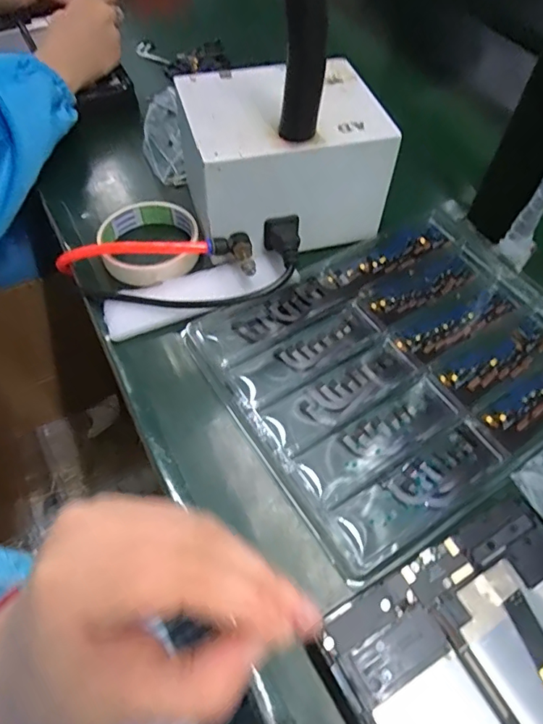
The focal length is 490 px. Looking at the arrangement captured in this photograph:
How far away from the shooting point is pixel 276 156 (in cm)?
36.6

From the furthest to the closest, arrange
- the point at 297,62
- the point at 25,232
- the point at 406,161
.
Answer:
the point at 406,161
the point at 25,232
the point at 297,62

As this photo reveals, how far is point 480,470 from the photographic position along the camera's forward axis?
0.328 m

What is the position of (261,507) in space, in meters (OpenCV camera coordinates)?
(-0.007, 0.093, 0.316)

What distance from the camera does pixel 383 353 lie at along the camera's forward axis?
0.380 metres

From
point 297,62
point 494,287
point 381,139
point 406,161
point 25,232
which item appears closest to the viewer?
point 297,62

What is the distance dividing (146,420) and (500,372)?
0.884 feet

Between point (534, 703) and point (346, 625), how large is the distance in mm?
95

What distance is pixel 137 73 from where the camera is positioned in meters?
0.629

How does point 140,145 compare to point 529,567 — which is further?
point 140,145

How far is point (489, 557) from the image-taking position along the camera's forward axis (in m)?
0.278

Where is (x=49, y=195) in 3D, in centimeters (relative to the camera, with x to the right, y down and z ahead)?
(-22.2, -16.6, 49.5)

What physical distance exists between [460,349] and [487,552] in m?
0.162

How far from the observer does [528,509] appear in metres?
0.295

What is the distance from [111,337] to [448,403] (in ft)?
0.848

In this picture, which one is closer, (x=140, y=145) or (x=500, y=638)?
(x=500, y=638)

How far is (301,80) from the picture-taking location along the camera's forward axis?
34.6 cm

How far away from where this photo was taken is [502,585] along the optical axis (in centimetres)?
27.1

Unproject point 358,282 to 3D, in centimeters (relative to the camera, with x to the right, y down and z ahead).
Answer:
(7.2, -6.6, 41.4)

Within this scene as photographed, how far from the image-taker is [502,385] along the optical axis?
371mm

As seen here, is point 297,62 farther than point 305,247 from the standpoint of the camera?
No

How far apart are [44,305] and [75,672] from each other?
0.654m

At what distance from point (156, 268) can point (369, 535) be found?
0.867ft
